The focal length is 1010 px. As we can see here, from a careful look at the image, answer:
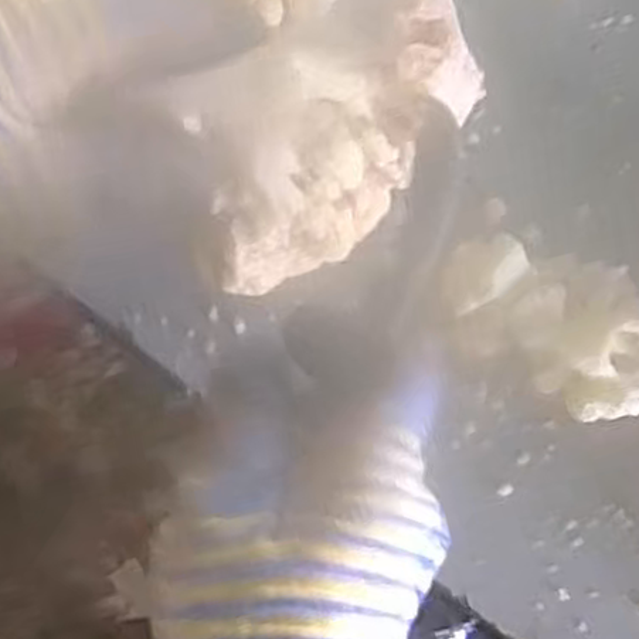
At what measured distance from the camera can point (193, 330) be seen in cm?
34.3

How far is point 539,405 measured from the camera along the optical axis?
0.346m

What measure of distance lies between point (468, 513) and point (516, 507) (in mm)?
16

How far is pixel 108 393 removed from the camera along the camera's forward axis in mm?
625

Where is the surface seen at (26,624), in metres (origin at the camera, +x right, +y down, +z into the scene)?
(-0.170, 0.176, 0.557)

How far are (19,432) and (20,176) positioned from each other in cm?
35.5

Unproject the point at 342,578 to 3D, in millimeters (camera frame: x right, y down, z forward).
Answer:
(5, 57, 218)

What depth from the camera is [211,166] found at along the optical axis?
29.9 centimetres

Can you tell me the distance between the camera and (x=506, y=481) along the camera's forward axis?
0.338 m

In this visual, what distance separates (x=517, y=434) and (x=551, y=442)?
0.46 inches

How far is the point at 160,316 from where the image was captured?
0.346 meters

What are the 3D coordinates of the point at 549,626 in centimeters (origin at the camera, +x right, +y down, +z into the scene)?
(7.4, 10.1, 32.7)

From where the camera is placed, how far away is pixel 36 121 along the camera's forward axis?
0.276m

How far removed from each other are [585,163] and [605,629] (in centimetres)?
16.3

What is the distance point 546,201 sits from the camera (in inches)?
14.53

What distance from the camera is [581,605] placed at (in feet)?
1.081

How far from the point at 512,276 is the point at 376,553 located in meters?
0.133
